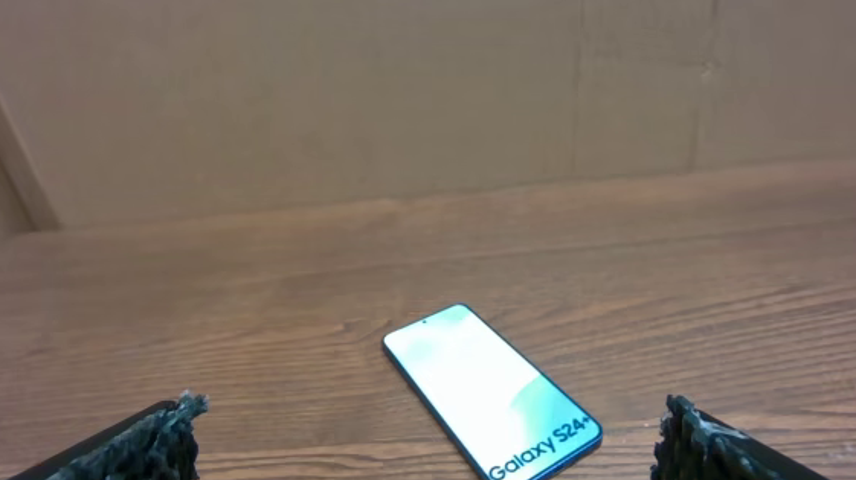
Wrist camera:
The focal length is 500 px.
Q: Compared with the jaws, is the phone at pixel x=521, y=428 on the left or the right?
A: Confirmed: right.
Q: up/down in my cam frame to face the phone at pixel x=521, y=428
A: It has to go down to point at the phone at pixel x=521, y=428.
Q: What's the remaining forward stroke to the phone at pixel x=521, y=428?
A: 14.4 centimetres ahead.
